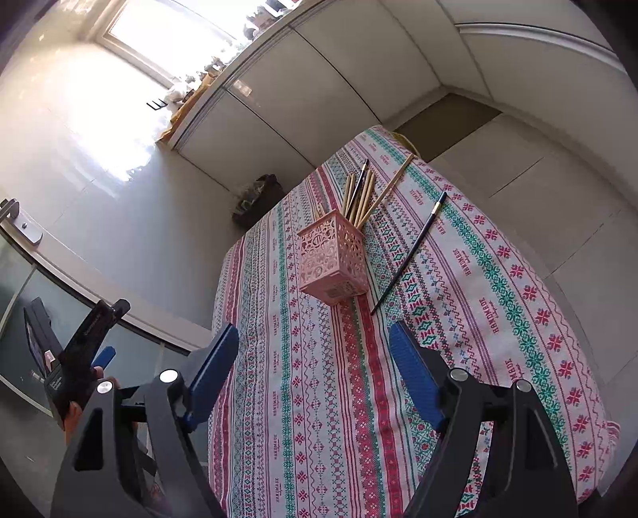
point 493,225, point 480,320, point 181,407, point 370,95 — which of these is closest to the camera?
point 181,407

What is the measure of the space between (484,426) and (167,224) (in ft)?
3.172

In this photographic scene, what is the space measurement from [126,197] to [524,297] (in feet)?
3.333

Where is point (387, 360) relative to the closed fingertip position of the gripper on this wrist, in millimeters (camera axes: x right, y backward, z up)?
(79, -120, -69)

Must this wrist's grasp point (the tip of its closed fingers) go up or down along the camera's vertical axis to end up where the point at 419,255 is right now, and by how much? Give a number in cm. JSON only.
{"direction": "up", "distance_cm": 4.8}

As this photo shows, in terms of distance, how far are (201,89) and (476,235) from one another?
114.3 centimetres

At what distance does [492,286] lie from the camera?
201mm

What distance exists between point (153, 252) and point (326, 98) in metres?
0.927

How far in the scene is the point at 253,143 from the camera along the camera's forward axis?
40.25 inches

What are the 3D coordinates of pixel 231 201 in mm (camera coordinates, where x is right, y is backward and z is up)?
(-419, -1157, 312)

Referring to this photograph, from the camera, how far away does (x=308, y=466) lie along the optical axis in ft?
0.747

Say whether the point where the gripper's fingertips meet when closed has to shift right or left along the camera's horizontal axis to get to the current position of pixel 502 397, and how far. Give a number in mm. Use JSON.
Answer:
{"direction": "right", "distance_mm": 65}

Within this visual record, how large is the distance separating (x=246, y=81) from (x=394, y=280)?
1.025 m

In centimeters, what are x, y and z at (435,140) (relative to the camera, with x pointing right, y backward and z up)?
(48.9, -81.7, 49.8)

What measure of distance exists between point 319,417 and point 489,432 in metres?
0.201

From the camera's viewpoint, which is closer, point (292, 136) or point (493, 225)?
point (493, 225)

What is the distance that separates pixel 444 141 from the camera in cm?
78.3

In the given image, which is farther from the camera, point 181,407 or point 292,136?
point 292,136

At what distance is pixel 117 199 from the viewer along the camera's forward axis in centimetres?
61.2

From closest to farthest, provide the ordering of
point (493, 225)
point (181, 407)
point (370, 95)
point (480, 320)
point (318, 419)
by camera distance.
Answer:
point (181, 407) < point (480, 320) < point (493, 225) < point (318, 419) < point (370, 95)

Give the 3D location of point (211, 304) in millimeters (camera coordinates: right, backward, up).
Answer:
(-342, -761, -135)

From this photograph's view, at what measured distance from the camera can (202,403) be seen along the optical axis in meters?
0.067

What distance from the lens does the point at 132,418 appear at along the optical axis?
52 millimetres

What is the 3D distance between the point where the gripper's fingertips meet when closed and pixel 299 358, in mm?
238

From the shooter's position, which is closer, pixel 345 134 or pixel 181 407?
pixel 181 407

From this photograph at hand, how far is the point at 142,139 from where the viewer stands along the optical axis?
2.701ft

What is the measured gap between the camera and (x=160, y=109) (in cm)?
102.8
